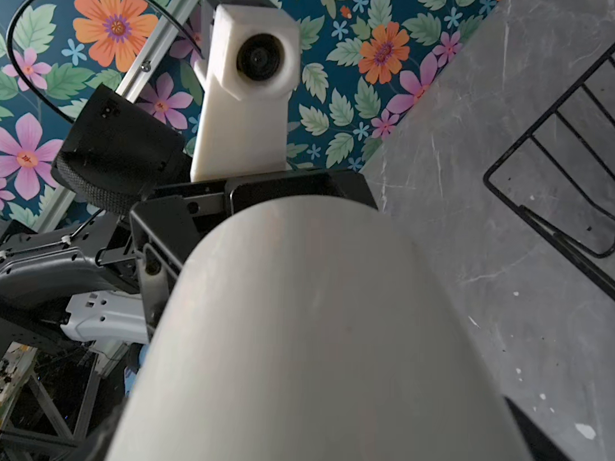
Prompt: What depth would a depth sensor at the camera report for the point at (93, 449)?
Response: Around 75 millimetres.

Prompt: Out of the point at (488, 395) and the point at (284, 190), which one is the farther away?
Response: The point at (284, 190).

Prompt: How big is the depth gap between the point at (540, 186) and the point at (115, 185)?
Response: Around 183 millimetres.

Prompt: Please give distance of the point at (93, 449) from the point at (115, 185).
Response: Around 184 millimetres.

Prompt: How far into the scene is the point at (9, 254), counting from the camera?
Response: Around 366 millimetres.

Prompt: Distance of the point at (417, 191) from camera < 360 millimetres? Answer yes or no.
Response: No.

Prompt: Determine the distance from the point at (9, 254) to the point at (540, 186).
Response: Around 548 millimetres.

